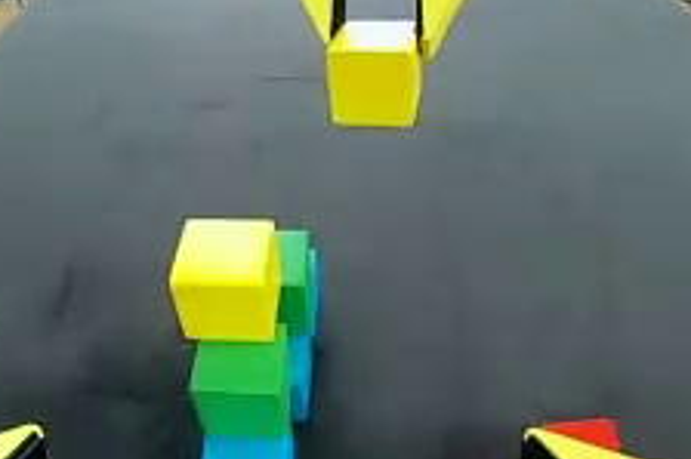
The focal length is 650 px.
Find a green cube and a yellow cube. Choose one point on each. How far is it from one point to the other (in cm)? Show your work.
Green cube: at (239, 386), depth ≈ 20.6 cm
Yellow cube: at (226, 257), depth ≈ 21.0 cm
Difference in the image plane ≈ 4.2 cm
Depth difference = 21.0 - 20.6 = 0.4 cm
Distance = sqrt(difference in the image plane^2 + depth difference^2) = sqrt(4.2^2 + 0.4^2) = 4.2 cm
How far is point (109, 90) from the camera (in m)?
0.48
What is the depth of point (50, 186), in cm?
39.7
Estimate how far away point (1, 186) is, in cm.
40.1
